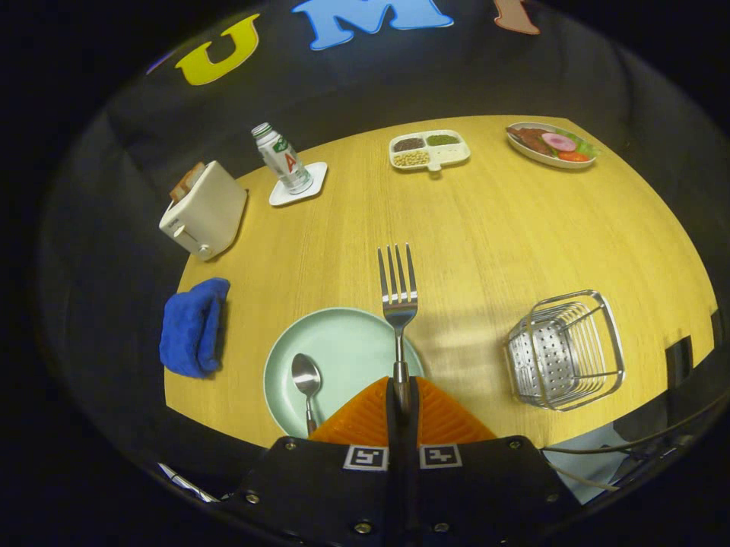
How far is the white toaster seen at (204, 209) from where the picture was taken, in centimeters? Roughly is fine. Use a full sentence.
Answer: Looking through the camera, the white toaster seen at (204, 209) is about 36 cm away.
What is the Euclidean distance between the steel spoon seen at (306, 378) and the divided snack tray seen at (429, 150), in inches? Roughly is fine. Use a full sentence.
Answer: The actual distance between the steel spoon seen at (306, 378) and the divided snack tray seen at (429, 150) is close to 20 in.
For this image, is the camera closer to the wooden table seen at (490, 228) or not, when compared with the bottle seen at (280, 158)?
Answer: yes
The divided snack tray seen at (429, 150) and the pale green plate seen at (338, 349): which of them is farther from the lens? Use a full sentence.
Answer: Checking the divided snack tray seen at (429, 150) against the pale green plate seen at (338, 349), the farther from the camera turns out to be the divided snack tray.
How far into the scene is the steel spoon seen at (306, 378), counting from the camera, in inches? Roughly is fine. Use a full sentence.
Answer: The depth of the steel spoon seen at (306, 378) is 11 in.
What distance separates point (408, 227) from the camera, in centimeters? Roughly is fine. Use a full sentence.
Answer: Measured from the camera, point (408, 227) is 36 cm away.
